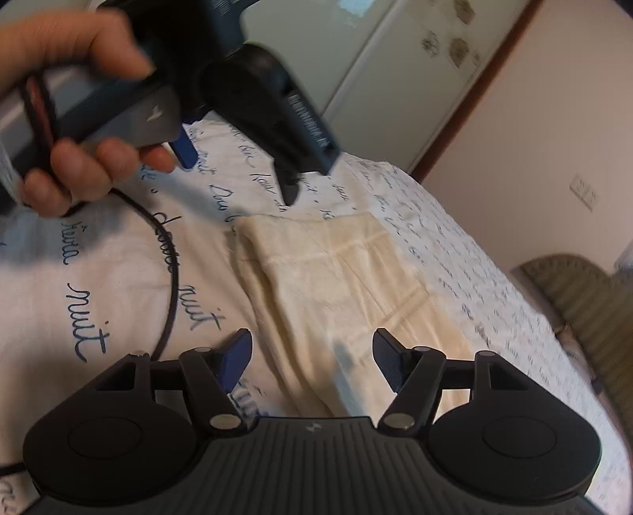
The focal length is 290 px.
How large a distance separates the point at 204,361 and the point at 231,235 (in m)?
0.17

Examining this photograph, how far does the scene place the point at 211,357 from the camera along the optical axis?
9.7 centimetres

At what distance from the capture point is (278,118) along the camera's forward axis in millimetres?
191

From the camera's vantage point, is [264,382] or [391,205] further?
[391,205]

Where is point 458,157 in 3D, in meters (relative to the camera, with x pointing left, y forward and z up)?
(-0.799, 1.452, 0.626)

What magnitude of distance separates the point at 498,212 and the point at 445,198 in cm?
32.4

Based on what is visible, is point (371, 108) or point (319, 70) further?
point (371, 108)

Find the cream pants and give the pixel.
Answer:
(336, 277)

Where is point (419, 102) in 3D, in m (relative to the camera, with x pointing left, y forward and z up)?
(-0.489, 1.188, 0.790)

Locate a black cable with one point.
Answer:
[172, 258]

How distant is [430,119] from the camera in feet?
4.40

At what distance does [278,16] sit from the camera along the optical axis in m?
0.59

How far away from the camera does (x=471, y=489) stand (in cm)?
3.6

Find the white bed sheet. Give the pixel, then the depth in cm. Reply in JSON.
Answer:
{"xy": [99, 277], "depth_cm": 14.9}

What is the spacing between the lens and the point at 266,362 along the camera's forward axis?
17.2cm

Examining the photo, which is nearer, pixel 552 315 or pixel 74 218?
pixel 74 218

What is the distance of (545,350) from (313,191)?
2.033ft

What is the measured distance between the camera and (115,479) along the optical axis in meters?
0.03

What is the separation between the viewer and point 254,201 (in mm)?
313

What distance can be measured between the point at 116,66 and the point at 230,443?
195 mm
